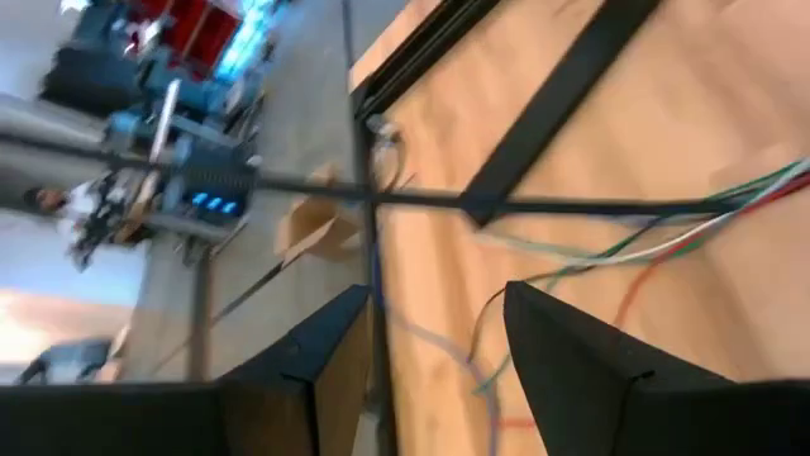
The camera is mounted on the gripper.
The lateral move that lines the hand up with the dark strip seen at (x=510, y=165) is 9.6 centimetres right.
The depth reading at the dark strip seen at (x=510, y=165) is 42.7 centimetres.
